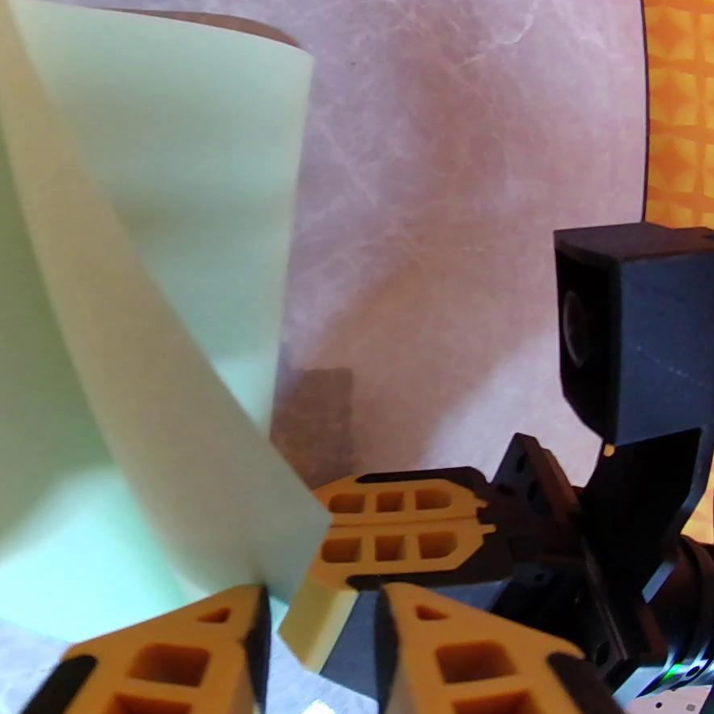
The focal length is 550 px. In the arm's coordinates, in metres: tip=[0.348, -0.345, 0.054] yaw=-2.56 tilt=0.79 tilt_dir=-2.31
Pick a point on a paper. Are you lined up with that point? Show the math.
Paper: at (9, 343)
Spot straight below the gripper: (151, 488)
Gap right in the image ≈ -0.028 m
Gap up in the image ≈ 0.041 m
Image right, in the arm's axes = (cos(yaw), sin(yaw)) = (cos(-2.56), sin(-2.56)) = (-0.836, -0.549)
Image up, in the arm's axes = (-sin(yaw), cos(yaw)) = (0.549, -0.836)
Move = gap right × image right + gap up × image up = -0.028 × (-0.836, -0.549) + 0.041 × (0.549, -0.836) = (0.046, -0.019) m
New position = tip + move = (0.348, -0.345) + (0.046, -0.019) = (0.394, -0.364) m
Distance to move = √(0.046² + (-0.019)²) = 0.050 m
Lined up (within 0.02 m)? 0.050 ≥ 0.02, so no
